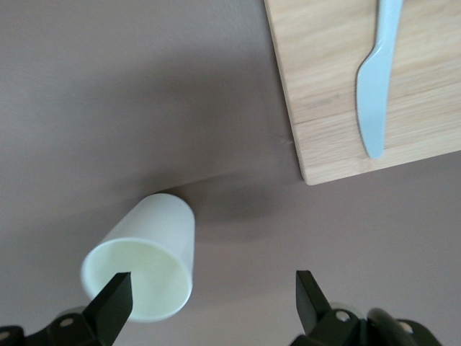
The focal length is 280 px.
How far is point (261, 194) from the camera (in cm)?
25.1
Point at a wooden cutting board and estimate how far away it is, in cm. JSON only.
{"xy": [324, 37], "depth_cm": 18.8}
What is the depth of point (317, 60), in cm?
19.4
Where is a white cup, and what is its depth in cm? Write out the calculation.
Pixel: (166, 216)
Edge pixels: (114, 227), (187, 298)
Apparent span = sqrt((187 - 114)^2 + (298 - 227)^2) = 102 px
True span ≈ 7.2 cm
Depth = focal length * true span / apparent span = 280 * 7.2 / 102 = 19.8 cm
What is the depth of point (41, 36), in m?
0.20
